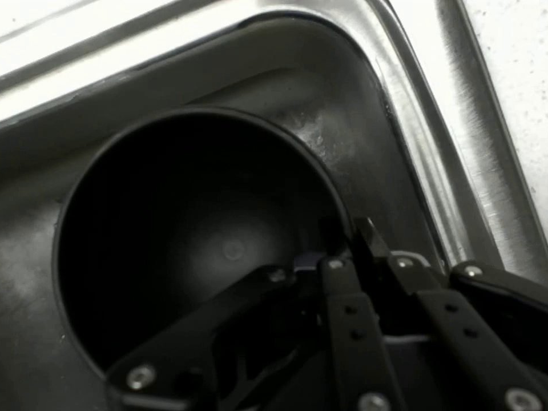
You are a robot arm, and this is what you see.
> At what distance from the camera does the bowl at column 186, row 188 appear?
~7.7 inches
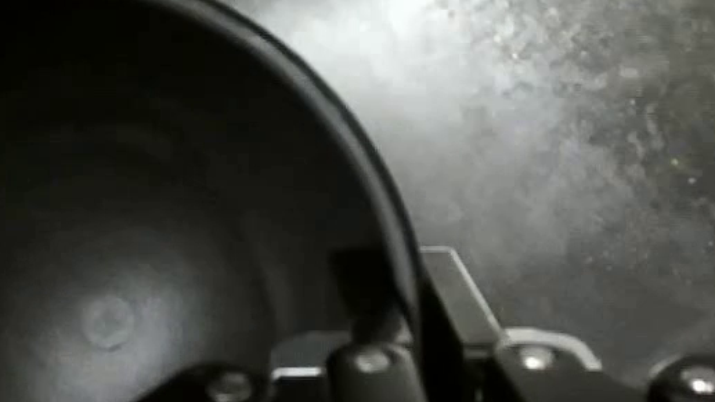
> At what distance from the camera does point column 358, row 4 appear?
~8.7 inches
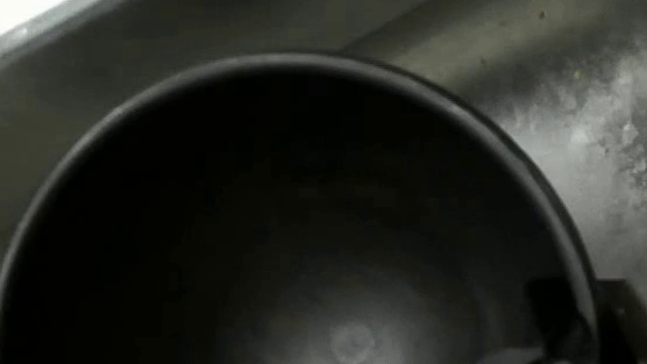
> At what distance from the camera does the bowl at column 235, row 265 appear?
~7.9 inches
